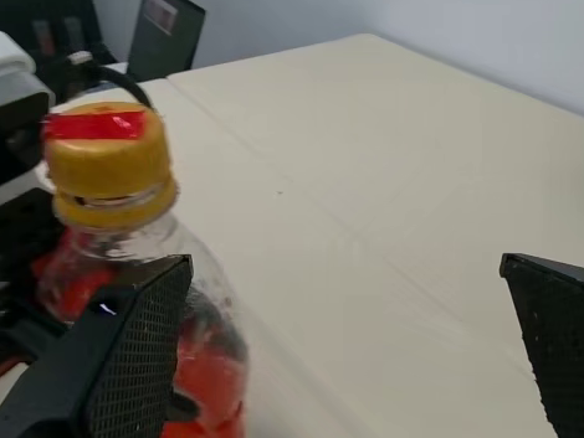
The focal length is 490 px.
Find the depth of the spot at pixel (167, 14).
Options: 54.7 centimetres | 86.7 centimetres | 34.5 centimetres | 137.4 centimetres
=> 86.7 centimetres
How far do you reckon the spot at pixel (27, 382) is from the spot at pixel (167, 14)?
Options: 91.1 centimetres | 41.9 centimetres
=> 91.1 centimetres
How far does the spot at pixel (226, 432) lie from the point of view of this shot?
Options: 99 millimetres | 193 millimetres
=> 193 millimetres
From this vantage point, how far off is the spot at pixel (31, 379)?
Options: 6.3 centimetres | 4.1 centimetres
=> 6.3 centimetres
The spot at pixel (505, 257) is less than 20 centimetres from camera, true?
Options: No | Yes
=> Yes
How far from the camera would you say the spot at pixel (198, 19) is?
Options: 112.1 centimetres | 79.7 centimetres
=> 79.7 centimetres
